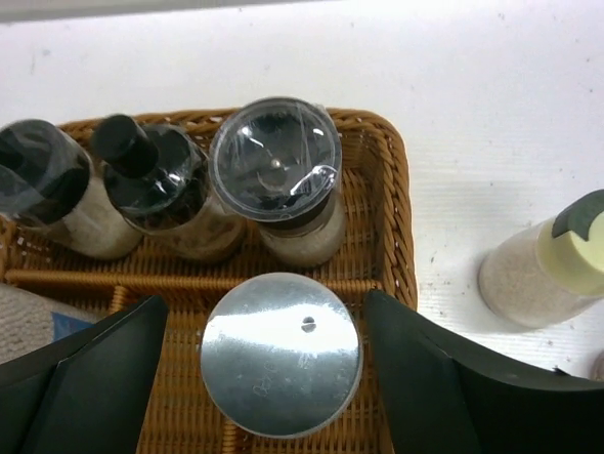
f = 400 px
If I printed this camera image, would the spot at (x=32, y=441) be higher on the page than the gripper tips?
No.
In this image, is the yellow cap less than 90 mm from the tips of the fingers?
No.
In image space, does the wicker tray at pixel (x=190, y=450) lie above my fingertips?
No.
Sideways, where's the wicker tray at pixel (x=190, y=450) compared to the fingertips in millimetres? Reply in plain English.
55 mm left, approximately.
